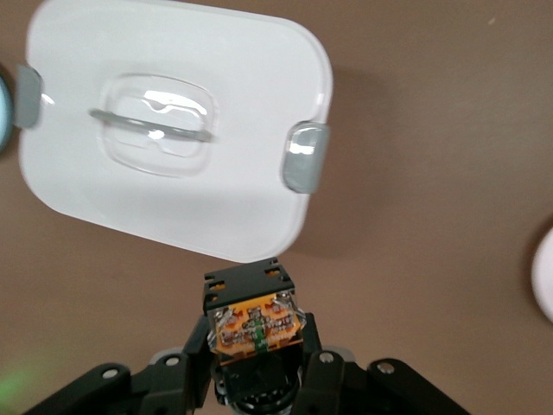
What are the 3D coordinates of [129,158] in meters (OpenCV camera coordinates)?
(-0.158, -0.053, 0.353)

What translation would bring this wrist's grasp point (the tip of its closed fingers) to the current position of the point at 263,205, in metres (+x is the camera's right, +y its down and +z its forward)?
(-0.003, -0.063, 0.164)

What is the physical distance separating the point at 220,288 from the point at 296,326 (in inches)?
1.45

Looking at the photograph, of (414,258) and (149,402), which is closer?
(149,402)

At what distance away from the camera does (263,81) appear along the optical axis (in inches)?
12.27

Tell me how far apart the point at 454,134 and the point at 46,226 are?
2.142 feet

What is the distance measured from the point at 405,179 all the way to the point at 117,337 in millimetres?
533

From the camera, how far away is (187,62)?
1.064 ft

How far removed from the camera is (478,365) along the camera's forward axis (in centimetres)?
45.8

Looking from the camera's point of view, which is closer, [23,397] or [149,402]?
[149,402]

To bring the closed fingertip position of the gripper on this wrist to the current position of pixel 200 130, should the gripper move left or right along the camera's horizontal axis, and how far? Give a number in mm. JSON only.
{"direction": "left", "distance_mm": 66}

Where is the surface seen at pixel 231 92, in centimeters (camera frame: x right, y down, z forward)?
(-4.5, -11.1, 32.0)

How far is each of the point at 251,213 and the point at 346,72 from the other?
0.245 m

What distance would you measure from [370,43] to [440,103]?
0.388ft

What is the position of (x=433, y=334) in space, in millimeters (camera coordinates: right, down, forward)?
(217, 175, 465)

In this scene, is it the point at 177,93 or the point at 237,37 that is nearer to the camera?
the point at 237,37

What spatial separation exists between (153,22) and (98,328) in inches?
19.74

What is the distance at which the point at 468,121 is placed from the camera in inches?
16.52

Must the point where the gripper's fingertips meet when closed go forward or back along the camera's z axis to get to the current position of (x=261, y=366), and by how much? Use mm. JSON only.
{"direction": "back", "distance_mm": 39}

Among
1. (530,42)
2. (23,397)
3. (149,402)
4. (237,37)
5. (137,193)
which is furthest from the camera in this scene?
(23,397)

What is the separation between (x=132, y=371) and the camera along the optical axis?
0.574 meters

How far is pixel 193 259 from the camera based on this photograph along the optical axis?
52.2 centimetres

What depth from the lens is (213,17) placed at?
0.311 m

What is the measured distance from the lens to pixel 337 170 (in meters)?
0.460

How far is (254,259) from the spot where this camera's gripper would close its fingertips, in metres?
0.178

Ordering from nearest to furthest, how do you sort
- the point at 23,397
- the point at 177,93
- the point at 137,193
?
1. the point at 177,93
2. the point at 137,193
3. the point at 23,397

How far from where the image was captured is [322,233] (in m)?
0.476
